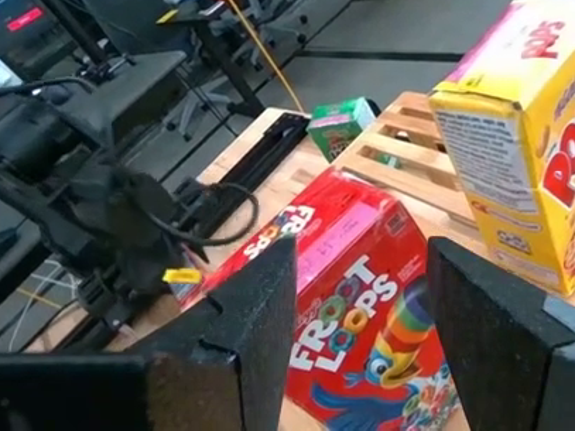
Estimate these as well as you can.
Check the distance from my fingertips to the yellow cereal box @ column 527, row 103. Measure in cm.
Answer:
Close to 8.8 centimetres.
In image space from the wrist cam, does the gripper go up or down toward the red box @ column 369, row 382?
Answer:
Should be down.
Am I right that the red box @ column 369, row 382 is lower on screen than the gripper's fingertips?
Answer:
Yes.
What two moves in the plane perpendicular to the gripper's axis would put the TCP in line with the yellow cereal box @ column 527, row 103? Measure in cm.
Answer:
Shift 6.0 centimetres right and 2.4 centimetres up.
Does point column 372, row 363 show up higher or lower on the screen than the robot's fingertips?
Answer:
In the photo, point column 372, row 363 appears lower than the robot's fingertips.
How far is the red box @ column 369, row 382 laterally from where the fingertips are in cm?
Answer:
About 0.7 centimetres right, I think.
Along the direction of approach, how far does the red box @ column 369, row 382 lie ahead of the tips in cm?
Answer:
3.9 centimetres along the approach axis.
